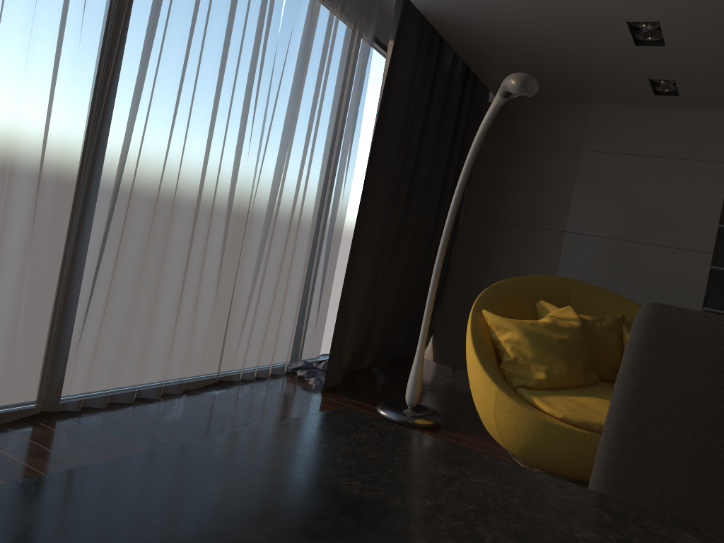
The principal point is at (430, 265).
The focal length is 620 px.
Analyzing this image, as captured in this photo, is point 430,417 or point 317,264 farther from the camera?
point 317,264

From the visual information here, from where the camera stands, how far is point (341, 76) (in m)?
4.13

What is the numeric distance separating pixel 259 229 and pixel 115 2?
56.7 inches

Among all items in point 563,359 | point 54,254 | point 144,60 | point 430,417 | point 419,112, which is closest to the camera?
point 54,254

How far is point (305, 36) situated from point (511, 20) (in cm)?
126

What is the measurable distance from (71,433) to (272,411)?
3.34 feet

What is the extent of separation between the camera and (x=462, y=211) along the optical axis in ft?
19.2

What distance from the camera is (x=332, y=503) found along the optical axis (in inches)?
19.6

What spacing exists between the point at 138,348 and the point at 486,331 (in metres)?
1.73

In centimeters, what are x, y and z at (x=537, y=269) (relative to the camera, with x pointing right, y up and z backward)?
(92, -4, -535)

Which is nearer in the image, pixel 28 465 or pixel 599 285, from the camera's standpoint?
pixel 28 465

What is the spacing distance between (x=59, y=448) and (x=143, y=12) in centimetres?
181

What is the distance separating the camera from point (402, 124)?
4.24 metres

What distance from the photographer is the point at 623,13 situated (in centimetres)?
345

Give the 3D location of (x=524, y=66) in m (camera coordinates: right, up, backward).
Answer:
(0.70, 1.49, -4.64)

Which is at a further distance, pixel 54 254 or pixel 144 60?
pixel 144 60

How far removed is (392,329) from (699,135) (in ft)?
9.38

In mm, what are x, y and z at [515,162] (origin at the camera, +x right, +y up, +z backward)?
(768, 920, -5588)

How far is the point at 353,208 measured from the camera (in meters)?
4.83

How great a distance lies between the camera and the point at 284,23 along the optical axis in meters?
3.56

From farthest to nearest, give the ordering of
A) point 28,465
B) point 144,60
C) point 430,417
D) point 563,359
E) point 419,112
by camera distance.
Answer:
point 419,112
point 430,417
point 563,359
point 144,60
point 28,465

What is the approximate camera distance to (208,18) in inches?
121

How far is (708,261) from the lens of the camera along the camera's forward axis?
4737 millimetres
